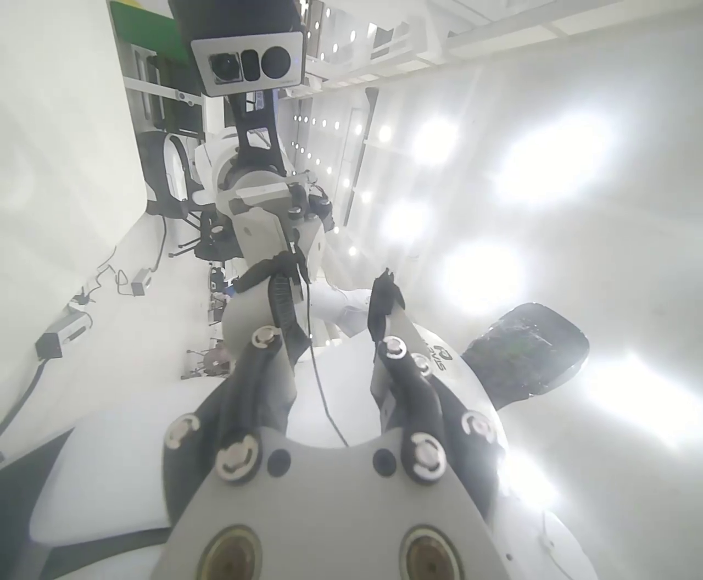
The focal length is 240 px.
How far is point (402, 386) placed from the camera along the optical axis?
0.258 feet

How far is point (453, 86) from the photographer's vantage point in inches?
112.86

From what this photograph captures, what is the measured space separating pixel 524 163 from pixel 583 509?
8.901 feet

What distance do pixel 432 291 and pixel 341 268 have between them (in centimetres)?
314.6

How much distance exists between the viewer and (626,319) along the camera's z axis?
1684mm

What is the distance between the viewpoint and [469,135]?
103.21 inches

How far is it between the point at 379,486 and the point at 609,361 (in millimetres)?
2565

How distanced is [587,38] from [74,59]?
296.4 centimetres

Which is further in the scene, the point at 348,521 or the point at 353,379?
the point at 353,379

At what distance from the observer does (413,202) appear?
3.501 metres

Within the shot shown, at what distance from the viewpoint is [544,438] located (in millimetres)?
2130

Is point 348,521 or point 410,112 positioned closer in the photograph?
point 348,521

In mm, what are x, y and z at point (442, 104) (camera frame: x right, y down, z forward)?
(1288, -2266, 3030)

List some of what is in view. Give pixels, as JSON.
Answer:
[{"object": "zip tie", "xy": [314, 358]}]

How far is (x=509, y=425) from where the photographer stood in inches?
95.13

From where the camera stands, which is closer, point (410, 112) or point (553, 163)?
point (553, 163)

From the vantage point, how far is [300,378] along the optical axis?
1.219 feet

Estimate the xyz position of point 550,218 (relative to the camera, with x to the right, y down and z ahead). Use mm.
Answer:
(1759, -575, 2036)
